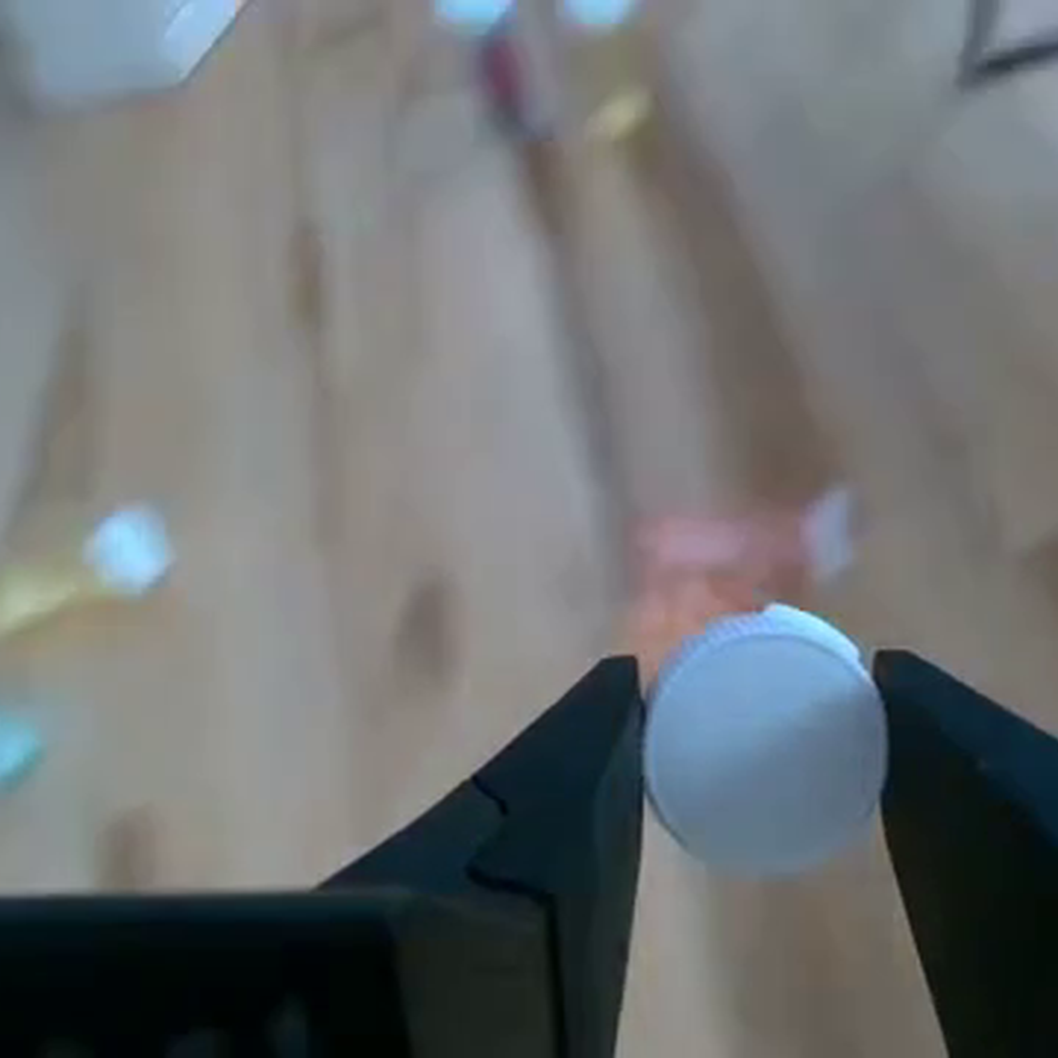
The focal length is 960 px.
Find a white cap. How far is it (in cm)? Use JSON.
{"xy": [762, 747], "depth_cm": 9.6}
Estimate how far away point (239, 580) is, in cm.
33.4
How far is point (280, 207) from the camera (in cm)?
41.6
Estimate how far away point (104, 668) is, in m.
0.323
